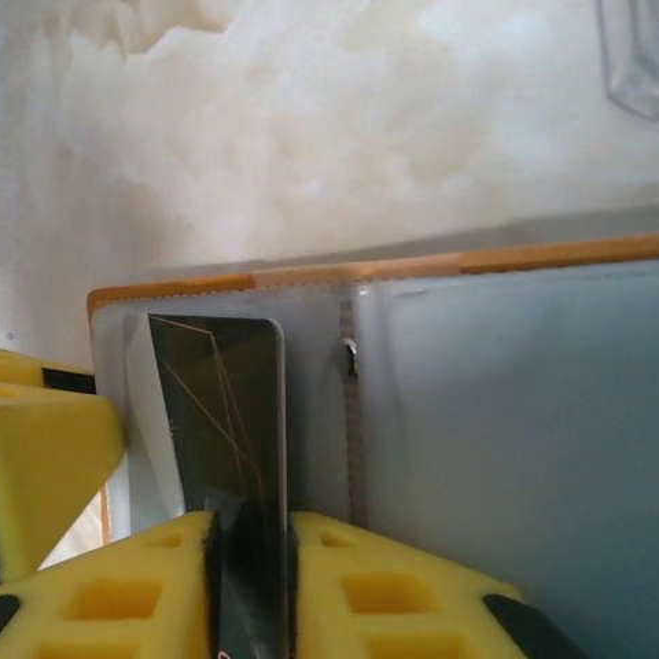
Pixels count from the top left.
Would the black credit card near x=223, y=398 remain out of reach after the fingertips travel 4.9 cm straight toward it?
[A] No
[B] Yes
[A] No
What's the horizontal direction, as seen in this image, that the grey pocket near x=497, y=440 should be moved to line up with the gripper?
[A] right
[B] left
[B] left
Looking at this image, is the snap stud near x=349, y=357 placed to the right or the left of the grey pocket near x=497, y=440?
[A] right
[B] left
[B] left
